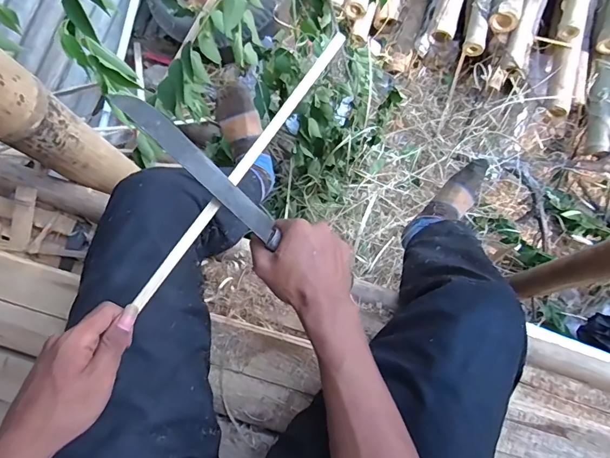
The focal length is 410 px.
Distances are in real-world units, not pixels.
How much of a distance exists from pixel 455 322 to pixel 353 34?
3.866ft

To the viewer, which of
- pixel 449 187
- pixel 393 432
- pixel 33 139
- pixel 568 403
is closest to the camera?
pixel 393 432

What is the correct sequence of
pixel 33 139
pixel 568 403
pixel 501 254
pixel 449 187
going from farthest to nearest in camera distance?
pixel 501 254, pixel 449 187, pixel 568 403, pixel 33 139

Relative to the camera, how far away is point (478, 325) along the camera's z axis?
0.389 metres

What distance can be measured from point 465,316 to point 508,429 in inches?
6.00

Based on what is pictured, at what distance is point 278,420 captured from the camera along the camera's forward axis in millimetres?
461

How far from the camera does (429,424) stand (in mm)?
360

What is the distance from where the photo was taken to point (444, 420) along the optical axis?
357 mm

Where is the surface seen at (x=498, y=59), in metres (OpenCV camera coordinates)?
(0.563, -0.494, 1.190)

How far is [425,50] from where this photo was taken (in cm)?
135.1

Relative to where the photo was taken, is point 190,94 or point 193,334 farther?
point 190,94

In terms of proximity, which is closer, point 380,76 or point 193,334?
point 193,334

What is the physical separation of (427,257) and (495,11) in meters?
0.934

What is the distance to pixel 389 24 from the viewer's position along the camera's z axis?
53.44 inches

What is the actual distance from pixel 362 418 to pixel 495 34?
1220mm

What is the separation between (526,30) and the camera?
1.172 meters

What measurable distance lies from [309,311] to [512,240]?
98.7 cm

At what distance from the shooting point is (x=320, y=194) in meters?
1.153

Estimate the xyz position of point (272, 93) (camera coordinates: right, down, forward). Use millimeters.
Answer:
(-84, -347, 1044)

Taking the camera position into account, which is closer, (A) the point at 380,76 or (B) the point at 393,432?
(B) the point at 393,432

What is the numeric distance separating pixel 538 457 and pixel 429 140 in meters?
1.015

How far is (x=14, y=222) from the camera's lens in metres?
0.586

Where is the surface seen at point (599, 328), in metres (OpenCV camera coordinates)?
(0.756, 0.255, 1.048)
